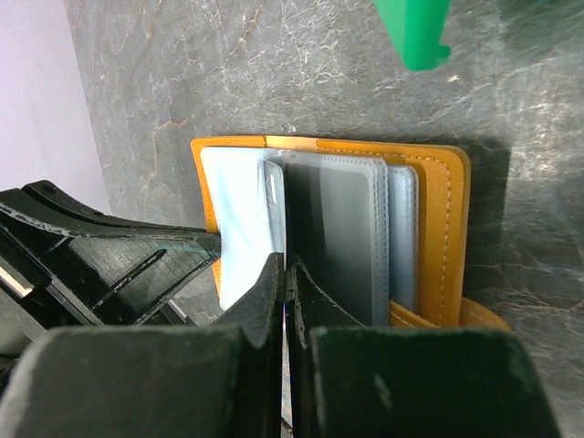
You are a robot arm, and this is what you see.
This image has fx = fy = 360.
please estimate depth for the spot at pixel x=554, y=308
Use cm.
I'd estimate 8.8 centimeters.
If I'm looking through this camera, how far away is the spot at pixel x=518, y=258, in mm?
It's roughly 92 millimeters from the lens.
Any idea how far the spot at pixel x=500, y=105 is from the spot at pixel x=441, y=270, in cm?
They're about 4.4 centimeters apart.
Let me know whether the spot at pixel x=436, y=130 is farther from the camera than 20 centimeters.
no
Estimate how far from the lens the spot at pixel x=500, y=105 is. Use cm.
Roughly 8.6 centimeters.
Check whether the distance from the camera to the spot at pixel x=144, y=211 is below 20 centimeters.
no
